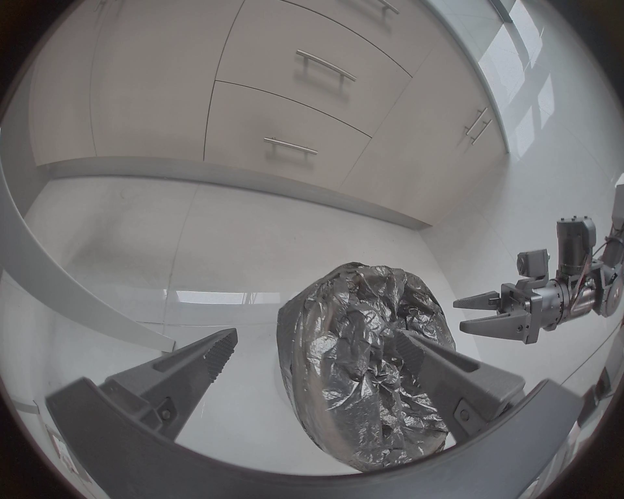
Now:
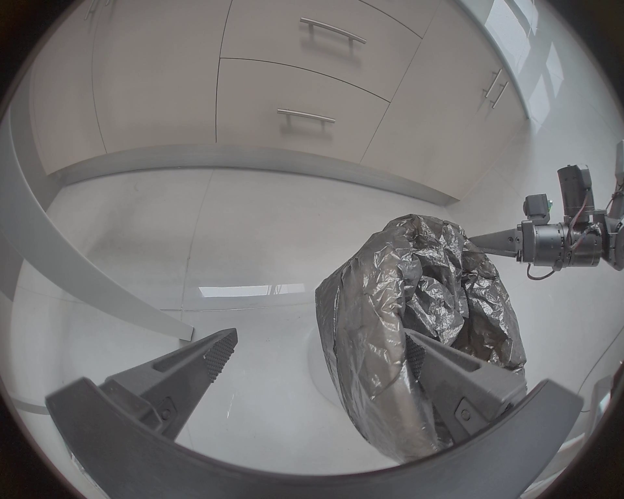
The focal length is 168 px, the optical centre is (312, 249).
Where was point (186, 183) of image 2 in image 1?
[171, 196]
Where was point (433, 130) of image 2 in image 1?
[410, 164]
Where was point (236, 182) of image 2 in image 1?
[219, 199]
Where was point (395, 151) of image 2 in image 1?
[372, 182]
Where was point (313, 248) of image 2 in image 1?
[286, 271]
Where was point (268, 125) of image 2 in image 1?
[254, 150]
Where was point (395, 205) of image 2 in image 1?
[368, 229]
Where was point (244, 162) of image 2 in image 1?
[228, 180]
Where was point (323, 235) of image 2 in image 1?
[297, 258]
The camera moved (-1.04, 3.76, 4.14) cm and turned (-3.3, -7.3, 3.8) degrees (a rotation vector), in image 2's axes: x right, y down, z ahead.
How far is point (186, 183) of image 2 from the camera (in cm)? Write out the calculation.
Same point in image 1: (171, 196)
Lens distortion: too large to triangulate
Depth by eye ≈ 41.7 cm
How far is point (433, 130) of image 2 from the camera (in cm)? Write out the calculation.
Same point in image 1: (410, 164)
Lens distortion: too large to triangulate
Depth by eye ≈ 43.5 cm
